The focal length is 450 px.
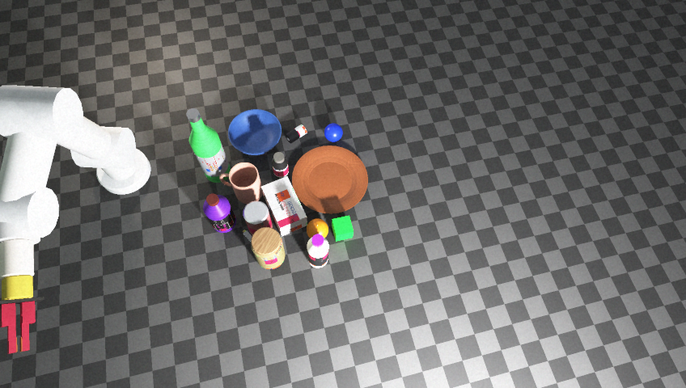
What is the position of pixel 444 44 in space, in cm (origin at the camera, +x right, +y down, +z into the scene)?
(36.1, -53.1, 160.5)

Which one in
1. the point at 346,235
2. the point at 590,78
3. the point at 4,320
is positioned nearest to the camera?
the point at 4,320

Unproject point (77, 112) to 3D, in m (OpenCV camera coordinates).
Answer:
(-0.566, -0.173, 0.960)

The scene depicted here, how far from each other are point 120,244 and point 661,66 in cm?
188.7

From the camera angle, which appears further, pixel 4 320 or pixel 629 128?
pixel 629 128

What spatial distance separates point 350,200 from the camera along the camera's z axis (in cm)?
131.9

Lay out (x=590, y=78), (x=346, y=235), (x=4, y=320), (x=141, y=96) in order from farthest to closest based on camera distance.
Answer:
1. (x=590, y=78)
2. (x=141, y=96)
3. (x=346, y=235)
4. (x=4, y=320)

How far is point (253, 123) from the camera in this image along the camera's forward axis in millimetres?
1417

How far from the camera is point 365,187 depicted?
4.373ft

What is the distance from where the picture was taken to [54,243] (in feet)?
4.06

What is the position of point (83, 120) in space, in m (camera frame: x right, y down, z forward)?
(-0.588, -0.166, 1.023)

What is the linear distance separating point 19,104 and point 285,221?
0.64 m

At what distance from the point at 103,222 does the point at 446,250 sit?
3.197ft

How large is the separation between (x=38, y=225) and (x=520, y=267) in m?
1.20

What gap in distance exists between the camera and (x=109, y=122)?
1.41m

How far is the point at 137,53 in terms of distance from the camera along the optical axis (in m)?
1.52

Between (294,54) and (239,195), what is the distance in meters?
0.58

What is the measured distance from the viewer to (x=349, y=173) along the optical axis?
4.486 feet

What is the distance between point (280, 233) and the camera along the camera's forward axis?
1.28 meters

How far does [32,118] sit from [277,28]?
0.92 metres

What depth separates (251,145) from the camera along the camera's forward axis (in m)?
1.39

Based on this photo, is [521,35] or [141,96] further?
[521,35]
